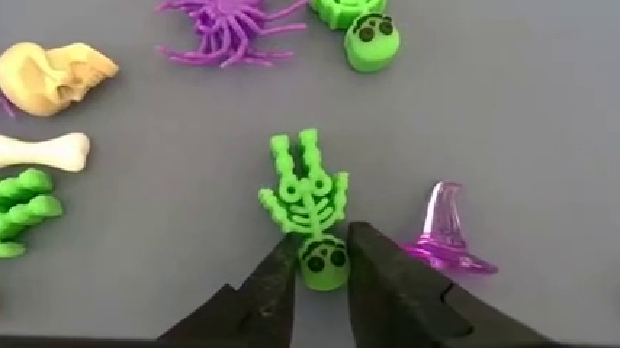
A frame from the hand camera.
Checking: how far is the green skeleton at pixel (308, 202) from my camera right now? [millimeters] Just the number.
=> 101
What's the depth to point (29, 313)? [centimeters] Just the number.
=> 9.9
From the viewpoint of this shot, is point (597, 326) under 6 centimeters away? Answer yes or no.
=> No
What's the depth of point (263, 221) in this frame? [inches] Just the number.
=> 4.2
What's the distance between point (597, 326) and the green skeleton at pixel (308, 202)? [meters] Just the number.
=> 0.073
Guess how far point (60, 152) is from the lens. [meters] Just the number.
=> 0.099
